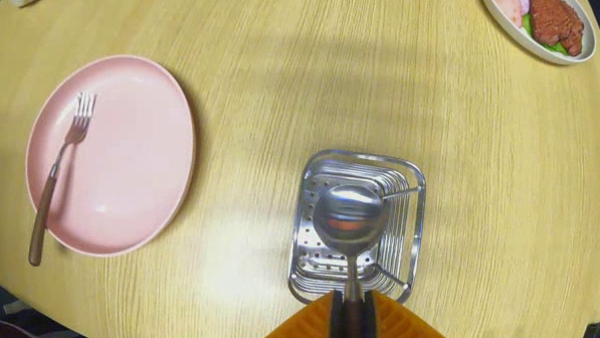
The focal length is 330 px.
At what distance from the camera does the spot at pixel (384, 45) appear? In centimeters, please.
roughly 31.6 cm
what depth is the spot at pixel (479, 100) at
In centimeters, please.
roughly 30.1 cm
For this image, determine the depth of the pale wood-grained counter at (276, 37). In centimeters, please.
roughly 32.0 cm
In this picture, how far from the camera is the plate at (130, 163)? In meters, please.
roughly 0.289 m
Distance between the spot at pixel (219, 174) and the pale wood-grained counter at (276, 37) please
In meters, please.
roughly 0.170 m
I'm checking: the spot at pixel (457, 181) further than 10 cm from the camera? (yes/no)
yes
